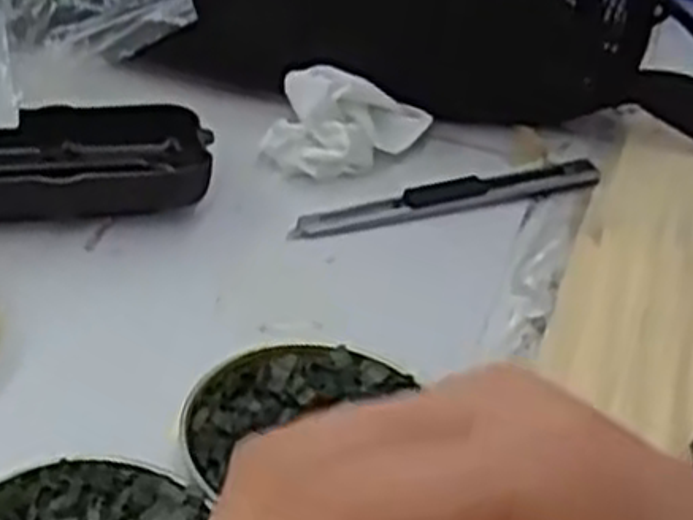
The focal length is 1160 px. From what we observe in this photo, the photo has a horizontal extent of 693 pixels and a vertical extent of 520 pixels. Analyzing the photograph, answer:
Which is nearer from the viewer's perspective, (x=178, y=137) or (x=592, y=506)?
(x=592, y=506)

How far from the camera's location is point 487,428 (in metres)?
0.192

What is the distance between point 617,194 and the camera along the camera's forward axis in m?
0.479

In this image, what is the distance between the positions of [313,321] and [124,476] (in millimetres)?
99

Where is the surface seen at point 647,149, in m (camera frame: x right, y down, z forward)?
(0.129, -0.047, 0.513)

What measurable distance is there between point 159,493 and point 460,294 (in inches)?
6.03

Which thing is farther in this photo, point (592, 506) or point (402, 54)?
point (402, 54)

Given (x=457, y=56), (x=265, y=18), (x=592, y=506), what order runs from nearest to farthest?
(x=592, y=506) < (x=457, y=56) < (x=265, y=18)

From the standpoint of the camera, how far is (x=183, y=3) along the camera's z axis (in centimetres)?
48.6

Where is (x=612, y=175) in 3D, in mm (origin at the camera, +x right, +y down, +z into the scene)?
(109, -35, 488)

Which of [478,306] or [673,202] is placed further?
[673,202]

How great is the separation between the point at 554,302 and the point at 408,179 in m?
0.098

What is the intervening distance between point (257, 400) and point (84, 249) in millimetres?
107

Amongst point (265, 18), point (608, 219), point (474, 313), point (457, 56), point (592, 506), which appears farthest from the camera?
point (265, 18)

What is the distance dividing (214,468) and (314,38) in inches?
11.54

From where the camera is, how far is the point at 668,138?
0.514m

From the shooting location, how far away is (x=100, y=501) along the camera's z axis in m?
0.315

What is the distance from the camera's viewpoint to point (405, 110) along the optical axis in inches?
19.20

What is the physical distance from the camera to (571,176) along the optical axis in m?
0.481

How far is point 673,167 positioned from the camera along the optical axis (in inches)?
19.91

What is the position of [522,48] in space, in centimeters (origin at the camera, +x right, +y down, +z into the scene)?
(7.6, -9.1, 50.9)

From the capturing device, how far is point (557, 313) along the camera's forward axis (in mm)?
411
